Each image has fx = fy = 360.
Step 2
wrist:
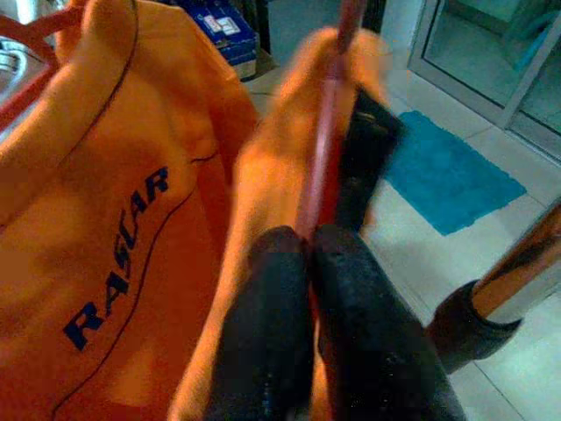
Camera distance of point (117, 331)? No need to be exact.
That's 23 cm.
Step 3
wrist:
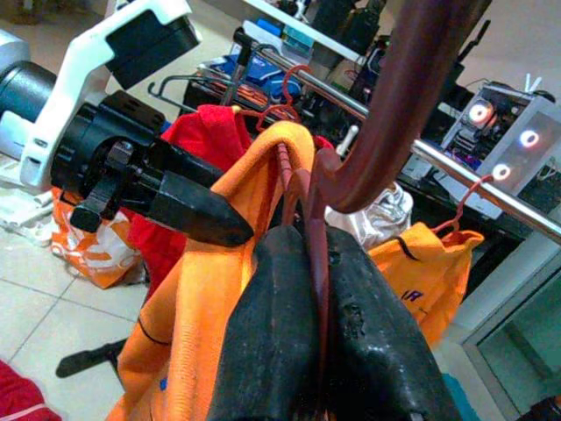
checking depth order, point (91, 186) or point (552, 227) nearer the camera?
Going with point (91, 186).
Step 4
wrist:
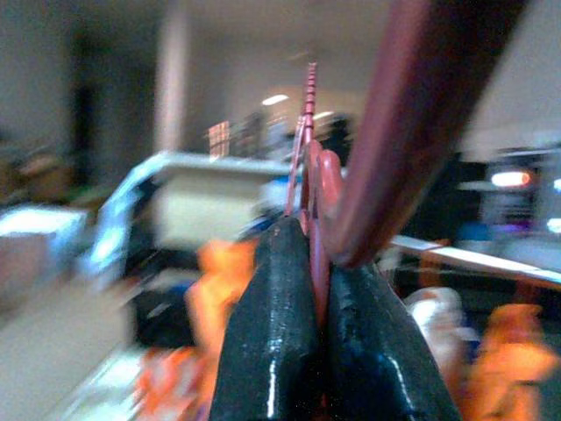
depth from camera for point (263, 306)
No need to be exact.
6 cm or so.
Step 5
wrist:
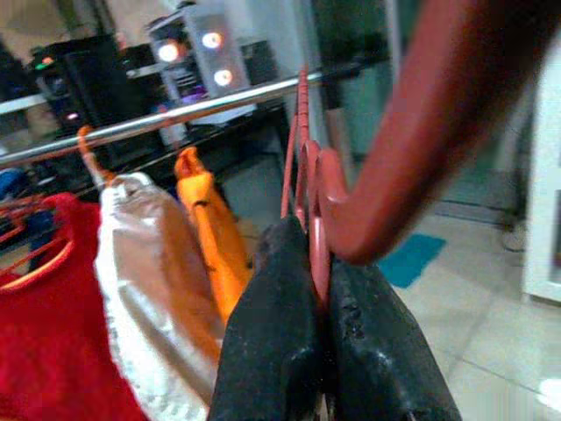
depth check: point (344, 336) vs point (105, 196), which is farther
Point (105, 196) is more distant.
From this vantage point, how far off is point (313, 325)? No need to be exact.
That's 6 cm.
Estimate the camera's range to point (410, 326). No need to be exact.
Roughly 6 cm from the viewpoint.
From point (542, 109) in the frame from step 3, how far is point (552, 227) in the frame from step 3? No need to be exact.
Somewhere around 100 cm.
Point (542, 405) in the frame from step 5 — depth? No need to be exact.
The camera is 85 cm from point (542, 405) in the frame from step 5.
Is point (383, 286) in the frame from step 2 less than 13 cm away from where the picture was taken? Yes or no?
Yes.
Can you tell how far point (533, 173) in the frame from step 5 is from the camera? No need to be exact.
Somewhere near 90 cm.
